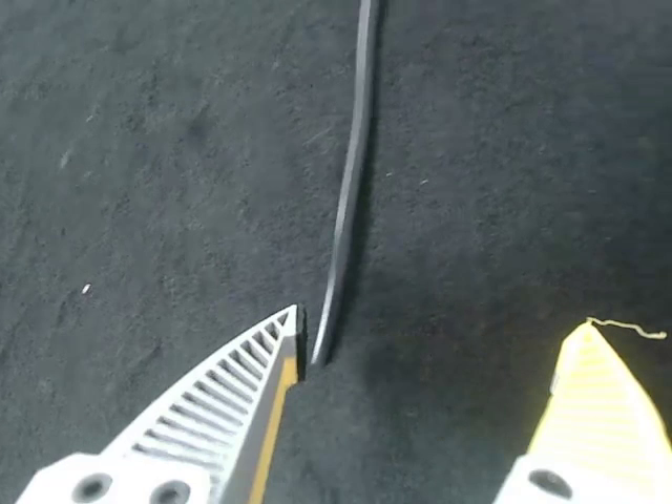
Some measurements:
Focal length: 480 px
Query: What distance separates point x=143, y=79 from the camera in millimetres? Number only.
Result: 176
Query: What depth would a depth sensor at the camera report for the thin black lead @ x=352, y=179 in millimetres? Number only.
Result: 146
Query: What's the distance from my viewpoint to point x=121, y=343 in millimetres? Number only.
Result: 166
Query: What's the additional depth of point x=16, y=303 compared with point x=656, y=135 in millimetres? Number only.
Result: 62
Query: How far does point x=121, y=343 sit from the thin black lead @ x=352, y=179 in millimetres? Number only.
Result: 98
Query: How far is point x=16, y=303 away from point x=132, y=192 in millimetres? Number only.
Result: 65
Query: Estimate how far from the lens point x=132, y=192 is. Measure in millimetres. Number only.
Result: 172
